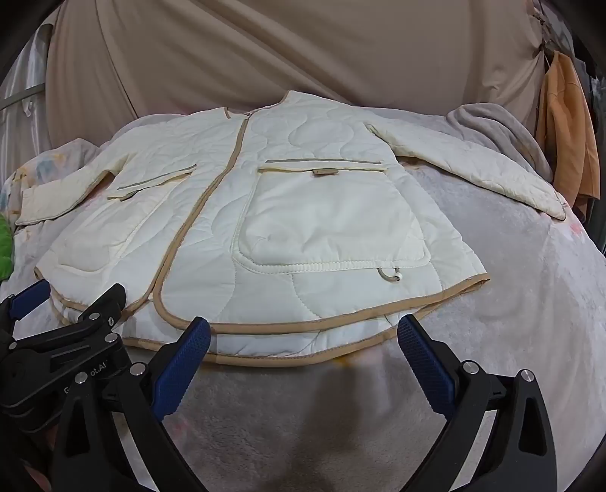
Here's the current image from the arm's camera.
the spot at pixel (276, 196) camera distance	203 mm
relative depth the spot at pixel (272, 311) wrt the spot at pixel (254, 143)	-224 mm
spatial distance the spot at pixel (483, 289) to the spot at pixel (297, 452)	176 mm
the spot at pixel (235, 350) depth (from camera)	115 mm
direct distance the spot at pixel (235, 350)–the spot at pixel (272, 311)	30 mm
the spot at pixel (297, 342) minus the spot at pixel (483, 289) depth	-32 mm
